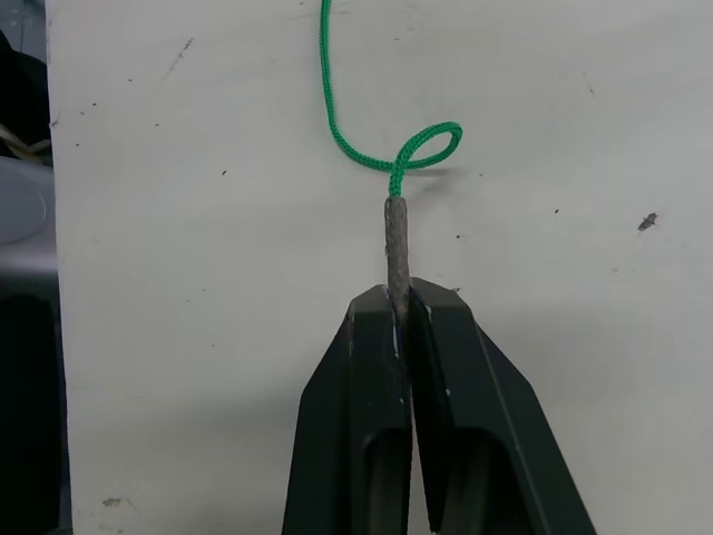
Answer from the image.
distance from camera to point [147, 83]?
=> 15.7 cm
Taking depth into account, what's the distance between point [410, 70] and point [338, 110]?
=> 2.7 cm
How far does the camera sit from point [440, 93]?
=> 13.6 cm
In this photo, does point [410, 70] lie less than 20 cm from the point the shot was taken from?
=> yes
